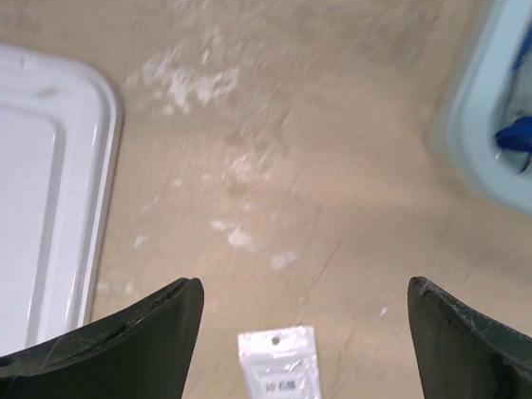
Trimming the image upward from its lower edge, which of the small plastic packet at (x=278, y=351) or the white lid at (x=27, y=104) is the last to be trimmed off?
Answer:
The white lid
Moving the small plastic packet at (x=278, y=351) only sideways to close the gap with the white lid, does it go left or right?
Answer:
Left
Say someone nudges the white lid straight away from the middle of the picture. Would it slide right or left?
Answer:
Left
